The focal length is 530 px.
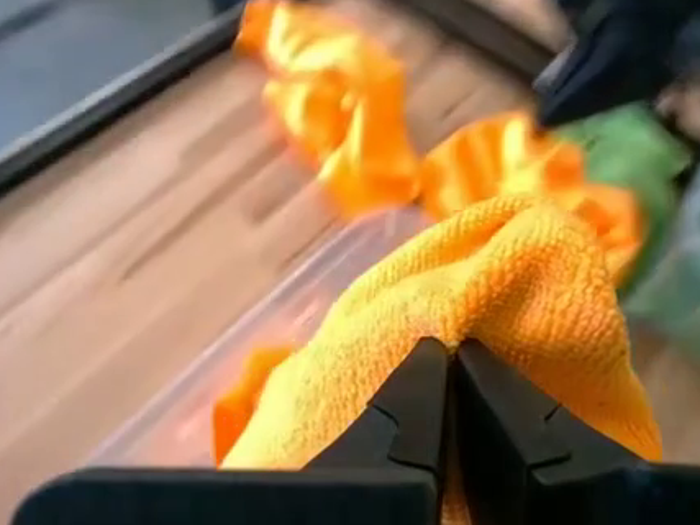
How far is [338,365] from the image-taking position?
0.374ft

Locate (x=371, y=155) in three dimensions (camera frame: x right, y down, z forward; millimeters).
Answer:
(22, -102, 508)

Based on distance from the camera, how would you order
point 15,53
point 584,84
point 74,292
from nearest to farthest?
1. point 584,84
2. point 74,292
3. point 15,53

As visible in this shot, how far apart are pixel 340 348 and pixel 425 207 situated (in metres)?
0.41

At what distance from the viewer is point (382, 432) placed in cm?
6.6

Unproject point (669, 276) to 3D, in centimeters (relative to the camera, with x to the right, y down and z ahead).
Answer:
(26.3, 1.1, 41.1)

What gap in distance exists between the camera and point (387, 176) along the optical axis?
1.656ft

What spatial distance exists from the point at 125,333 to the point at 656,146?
18.89 inches

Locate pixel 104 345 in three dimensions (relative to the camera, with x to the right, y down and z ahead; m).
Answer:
(-0.195, 0.066, 0.443)

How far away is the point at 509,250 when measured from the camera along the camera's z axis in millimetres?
107

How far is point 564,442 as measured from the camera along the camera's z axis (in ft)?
0.20

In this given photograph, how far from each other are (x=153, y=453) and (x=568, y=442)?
0.40m

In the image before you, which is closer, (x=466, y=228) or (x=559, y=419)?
(x=559, y=419)

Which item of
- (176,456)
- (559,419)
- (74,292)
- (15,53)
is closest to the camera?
(559,419)

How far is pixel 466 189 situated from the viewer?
50.8 centimetres

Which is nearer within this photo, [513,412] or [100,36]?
[513,412]

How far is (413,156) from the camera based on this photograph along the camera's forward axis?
54.0 cm

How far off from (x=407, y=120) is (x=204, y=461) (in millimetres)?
381

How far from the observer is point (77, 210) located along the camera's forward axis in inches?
19.64

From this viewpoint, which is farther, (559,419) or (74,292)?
(74,292)

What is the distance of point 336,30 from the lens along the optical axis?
1.828 feet

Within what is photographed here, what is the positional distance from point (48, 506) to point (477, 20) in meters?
0.69

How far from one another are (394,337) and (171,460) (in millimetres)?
352
